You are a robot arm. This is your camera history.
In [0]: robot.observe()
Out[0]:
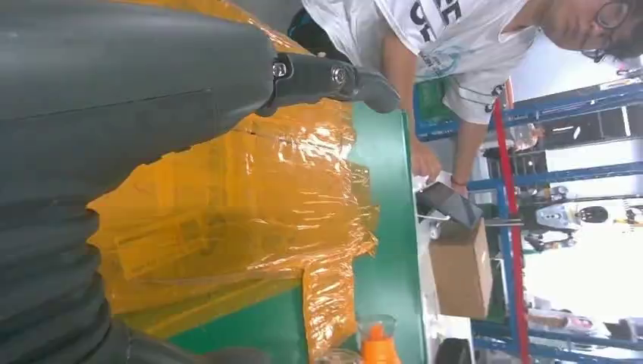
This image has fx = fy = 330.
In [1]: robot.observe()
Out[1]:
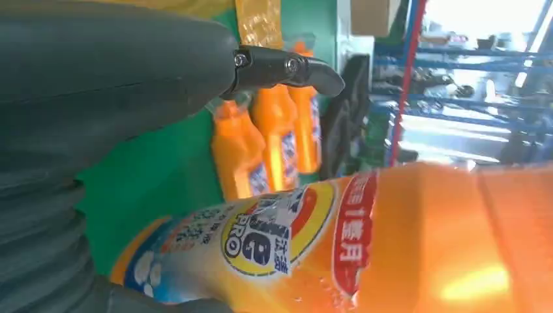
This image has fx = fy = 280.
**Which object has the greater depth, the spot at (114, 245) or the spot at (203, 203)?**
the spot at (203, 203)

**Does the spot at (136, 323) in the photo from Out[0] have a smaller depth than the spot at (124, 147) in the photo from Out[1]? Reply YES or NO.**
YES

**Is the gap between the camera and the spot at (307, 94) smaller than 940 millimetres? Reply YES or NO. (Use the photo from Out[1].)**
YES

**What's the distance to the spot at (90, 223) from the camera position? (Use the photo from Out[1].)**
235 millimetres

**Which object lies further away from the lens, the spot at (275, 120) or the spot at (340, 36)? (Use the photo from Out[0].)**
the spot at (340, 36)

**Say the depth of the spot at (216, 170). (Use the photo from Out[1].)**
376 millimetres

